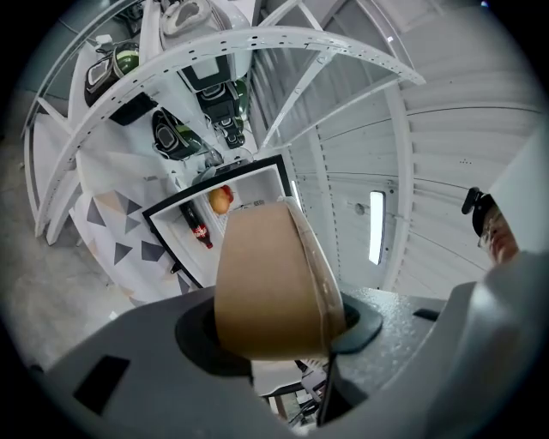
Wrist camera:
Question: Depth reading at the point at (315, 300)? Tell me briefly.
Answer: 6.7 cm.

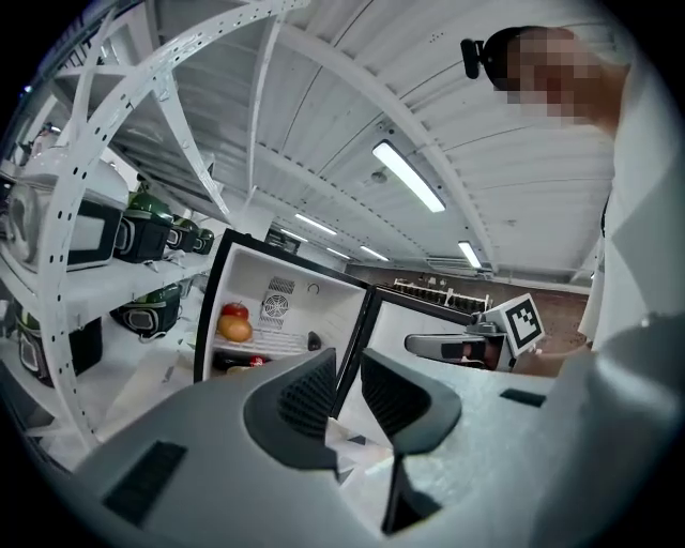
Question: Depth reading at the point at (345, 263)? Tell me briefly.
Answer: 492.5 cm.

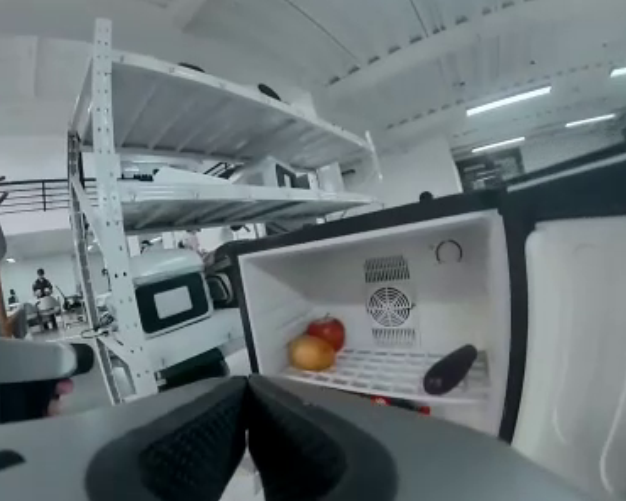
Question: Depth reading at the point at (280, 48)? Tell me briefly.
Answer: 188.0 cm.

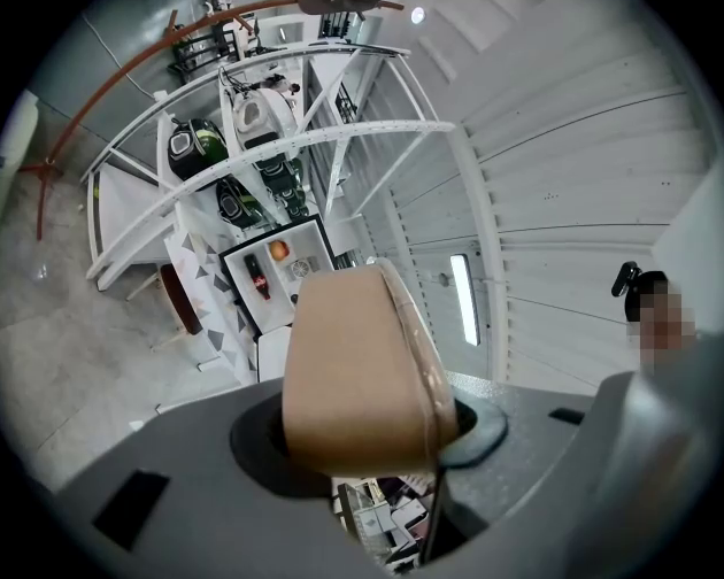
Question: Depth reading at the point at (510, 215)? Tell me briefly.
Answer: 123.3 cm.

